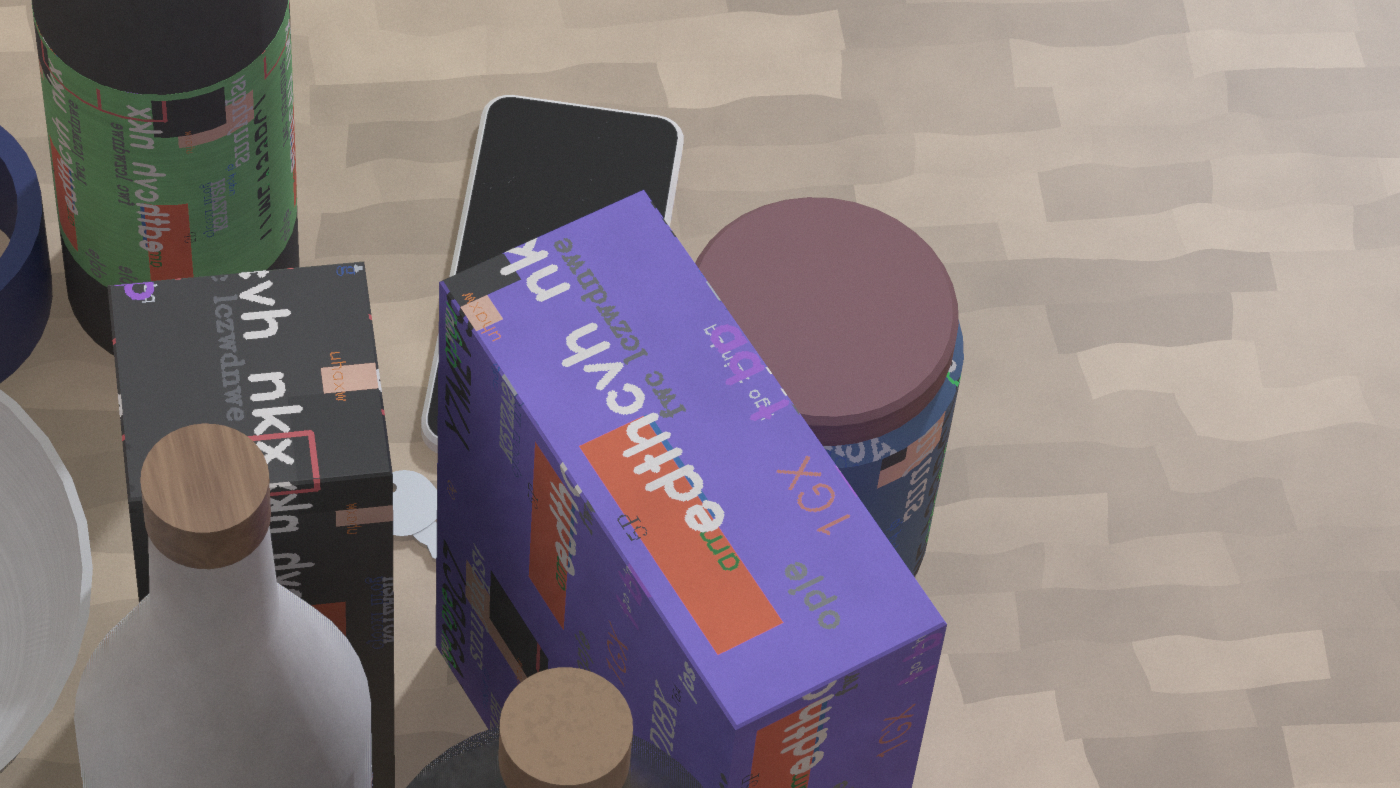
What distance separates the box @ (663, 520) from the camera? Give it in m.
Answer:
approx. 1.11 meters
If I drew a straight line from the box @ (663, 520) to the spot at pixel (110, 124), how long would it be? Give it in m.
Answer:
approx. 0.25 meters
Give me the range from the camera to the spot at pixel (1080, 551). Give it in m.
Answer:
approx. 1.35 meters
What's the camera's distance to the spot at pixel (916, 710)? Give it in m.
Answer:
approx. 1.14 meters
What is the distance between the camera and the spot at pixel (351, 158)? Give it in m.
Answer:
approx. 1.42 meters
